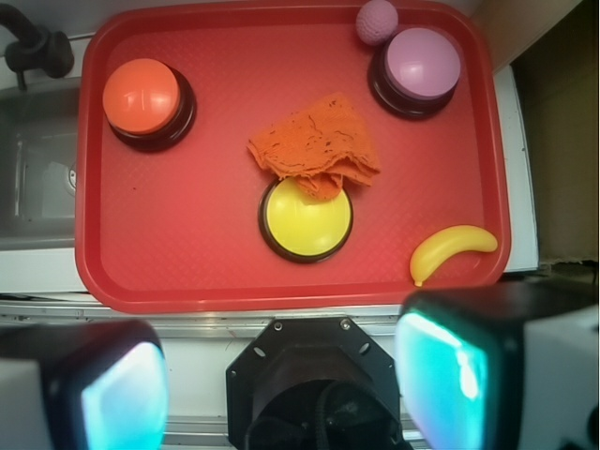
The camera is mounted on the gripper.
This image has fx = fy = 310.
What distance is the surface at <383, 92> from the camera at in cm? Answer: I'd say 29.3 cm.
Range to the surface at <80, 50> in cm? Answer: Looks like 30.6 cm.
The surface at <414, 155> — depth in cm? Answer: Close to 30.4 cm.
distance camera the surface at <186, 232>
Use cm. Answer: 29.3 cm, roughly.
